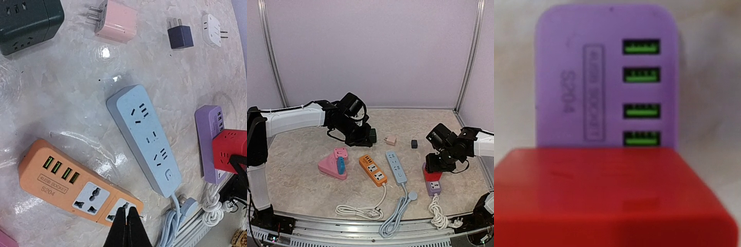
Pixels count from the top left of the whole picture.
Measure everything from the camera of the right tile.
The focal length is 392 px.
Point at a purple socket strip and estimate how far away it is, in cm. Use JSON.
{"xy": [606, 74], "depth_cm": 13.1}
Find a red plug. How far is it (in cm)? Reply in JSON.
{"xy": [594, 200], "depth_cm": 7.8}
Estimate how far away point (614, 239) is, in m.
0.070
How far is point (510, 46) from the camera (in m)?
0.166
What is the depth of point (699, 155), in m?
0.166
